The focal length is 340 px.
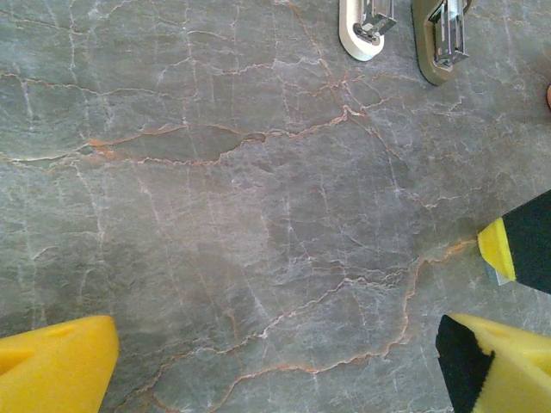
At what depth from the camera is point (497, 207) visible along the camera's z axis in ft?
0.758

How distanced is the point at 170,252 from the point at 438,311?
151 millimetres

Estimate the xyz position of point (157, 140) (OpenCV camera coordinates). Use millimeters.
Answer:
(-46, -27, 136)

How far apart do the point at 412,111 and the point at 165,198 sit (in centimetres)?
16.0

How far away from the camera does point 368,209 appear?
0.587 ft

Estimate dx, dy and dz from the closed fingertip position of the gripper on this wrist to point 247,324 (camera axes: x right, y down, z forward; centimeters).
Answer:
(-1.1, 1.4, 4.6)

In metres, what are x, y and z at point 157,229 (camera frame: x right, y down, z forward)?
(-0.044, 0.008, 0.131)

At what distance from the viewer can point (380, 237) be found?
0.180m

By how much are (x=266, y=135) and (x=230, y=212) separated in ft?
0.137

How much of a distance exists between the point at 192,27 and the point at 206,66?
19mm

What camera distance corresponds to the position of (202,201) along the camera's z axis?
14.0 cm

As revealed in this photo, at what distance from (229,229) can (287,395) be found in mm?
74

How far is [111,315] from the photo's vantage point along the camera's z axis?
0.389ft

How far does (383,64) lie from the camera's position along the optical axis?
20.4 cm

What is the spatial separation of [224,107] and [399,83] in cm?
11.8

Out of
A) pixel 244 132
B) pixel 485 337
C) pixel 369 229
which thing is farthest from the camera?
pixel 369 229

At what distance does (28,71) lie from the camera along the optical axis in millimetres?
120

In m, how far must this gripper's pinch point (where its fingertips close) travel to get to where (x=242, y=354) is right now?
0.052

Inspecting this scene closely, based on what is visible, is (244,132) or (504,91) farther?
(504,91)

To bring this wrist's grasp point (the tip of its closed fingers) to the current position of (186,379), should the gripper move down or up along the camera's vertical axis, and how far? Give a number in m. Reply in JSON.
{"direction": "down", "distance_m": 0.030}

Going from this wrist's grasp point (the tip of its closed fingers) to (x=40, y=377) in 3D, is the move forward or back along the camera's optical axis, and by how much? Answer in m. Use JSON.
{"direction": "back", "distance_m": 0.027}

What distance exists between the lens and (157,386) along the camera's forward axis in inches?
4.77

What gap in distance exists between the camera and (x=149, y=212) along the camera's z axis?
13.0 centimetres

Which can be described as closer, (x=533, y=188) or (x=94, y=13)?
(x=94, y=13)

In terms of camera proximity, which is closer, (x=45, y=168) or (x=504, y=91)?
(x=45, y=168)

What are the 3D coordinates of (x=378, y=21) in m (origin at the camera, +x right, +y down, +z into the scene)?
(0.057, -0.099, 0.178)

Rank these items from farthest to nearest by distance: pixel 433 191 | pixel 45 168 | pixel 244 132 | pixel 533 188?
pixel 533 188 → pixel 433 191 → pixel 244 132 → pixel 45 168
